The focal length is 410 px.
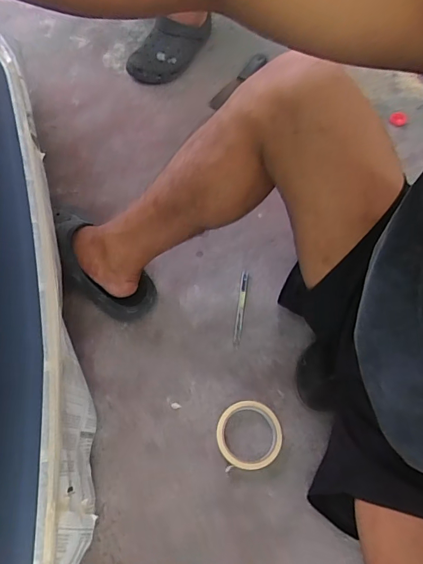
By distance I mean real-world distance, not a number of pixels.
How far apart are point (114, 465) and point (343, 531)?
1.117ft

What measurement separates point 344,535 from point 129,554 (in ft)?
0.981

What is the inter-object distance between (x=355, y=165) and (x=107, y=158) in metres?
0.547

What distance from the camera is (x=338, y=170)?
0.479 meters

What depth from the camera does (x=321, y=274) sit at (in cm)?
54.6

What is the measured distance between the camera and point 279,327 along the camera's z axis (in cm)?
70.7

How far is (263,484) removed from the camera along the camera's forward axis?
0.600 metres

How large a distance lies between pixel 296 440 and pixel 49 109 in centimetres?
81.9

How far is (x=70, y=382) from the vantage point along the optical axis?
512mm

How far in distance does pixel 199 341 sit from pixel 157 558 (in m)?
0.312

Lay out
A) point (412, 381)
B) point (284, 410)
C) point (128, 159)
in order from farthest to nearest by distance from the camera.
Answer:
point (128, 159) → point (284, 410) → point (412, 381)

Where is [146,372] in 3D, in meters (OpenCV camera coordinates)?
(-0.105, 0.146, 0.665)

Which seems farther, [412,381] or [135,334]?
[135,334]

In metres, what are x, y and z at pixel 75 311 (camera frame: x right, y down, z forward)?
(-0.231, 0.050, 0.696)

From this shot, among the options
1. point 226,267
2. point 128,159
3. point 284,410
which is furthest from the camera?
point 128,159

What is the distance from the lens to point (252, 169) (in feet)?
1.740

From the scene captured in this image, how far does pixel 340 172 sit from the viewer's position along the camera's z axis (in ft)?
1.574

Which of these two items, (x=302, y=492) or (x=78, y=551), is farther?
(x=302, y=492)

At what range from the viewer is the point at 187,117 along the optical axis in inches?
36.13

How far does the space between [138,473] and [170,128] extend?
0.689 meters

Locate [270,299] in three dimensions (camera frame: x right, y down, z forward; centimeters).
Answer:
(10.4, 3.0, 72.5)

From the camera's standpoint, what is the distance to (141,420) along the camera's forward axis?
636 mm
